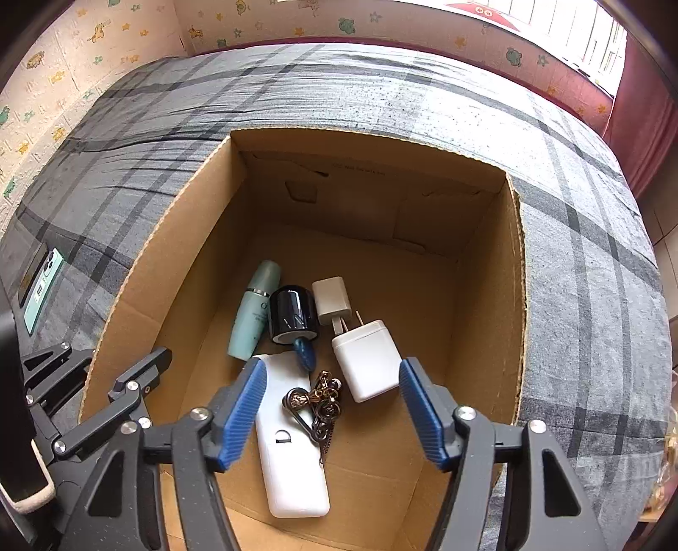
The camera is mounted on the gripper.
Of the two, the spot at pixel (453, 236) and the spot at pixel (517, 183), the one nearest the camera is the spot at pixel (453, 236).
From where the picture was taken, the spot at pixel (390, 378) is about 6.7 inches away.
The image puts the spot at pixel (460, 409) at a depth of 2.9 inches.
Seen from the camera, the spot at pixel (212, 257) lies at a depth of 8.0 inches.
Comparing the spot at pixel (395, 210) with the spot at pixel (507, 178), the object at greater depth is the spot at pixel (395, 210).
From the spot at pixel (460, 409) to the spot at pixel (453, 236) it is 6.9 inches.
